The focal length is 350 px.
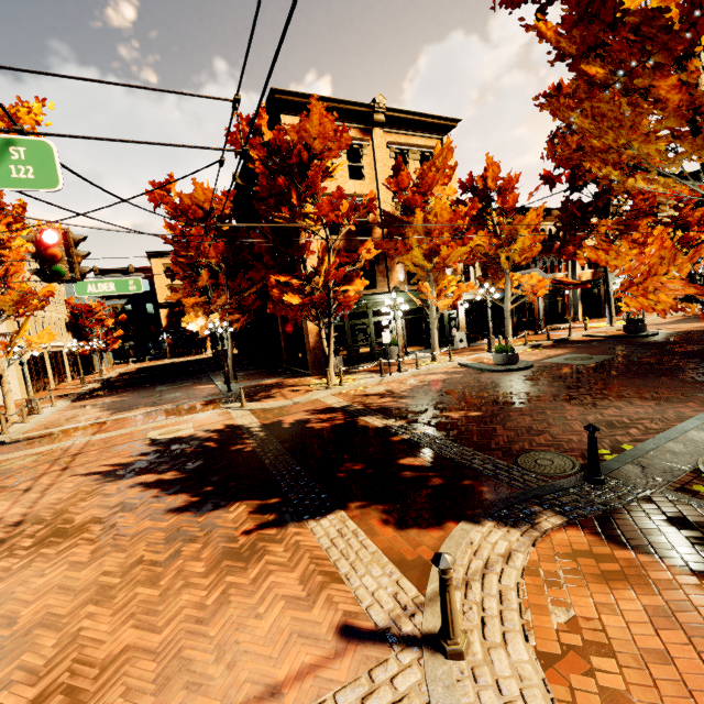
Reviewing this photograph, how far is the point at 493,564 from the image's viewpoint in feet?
13.2

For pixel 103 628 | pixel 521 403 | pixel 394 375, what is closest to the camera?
pixel 103 628

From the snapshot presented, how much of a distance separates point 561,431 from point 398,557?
5.18 meters

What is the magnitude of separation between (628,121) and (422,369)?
40.6 feet

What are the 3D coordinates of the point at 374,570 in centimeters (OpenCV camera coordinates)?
(27, 261, 420)

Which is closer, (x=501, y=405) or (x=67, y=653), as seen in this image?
(x=67, y=653)

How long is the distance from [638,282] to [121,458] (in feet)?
38.4

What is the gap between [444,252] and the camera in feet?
52.6

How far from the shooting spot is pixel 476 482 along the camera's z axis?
234 inches

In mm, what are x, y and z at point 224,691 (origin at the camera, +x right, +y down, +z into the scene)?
(-1091, 2913, 3021)

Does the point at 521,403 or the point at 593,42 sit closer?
the point at 593,42

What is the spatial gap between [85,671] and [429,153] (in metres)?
24.9

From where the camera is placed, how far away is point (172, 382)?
24391 mm

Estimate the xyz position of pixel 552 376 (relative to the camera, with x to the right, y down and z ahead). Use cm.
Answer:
(715, 88, 1254)

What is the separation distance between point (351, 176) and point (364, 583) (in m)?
19.7

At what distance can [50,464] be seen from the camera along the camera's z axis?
9.73m

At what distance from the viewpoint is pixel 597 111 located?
16.0 ft

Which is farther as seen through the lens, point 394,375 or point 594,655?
point 394,375

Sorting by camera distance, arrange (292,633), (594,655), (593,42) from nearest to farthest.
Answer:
(594,655), (292,633), (593,42)

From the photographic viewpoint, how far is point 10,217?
51.3 feet

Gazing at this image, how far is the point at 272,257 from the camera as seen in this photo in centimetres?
1585

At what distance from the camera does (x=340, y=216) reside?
48.8ft

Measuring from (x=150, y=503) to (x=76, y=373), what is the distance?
39.1 m
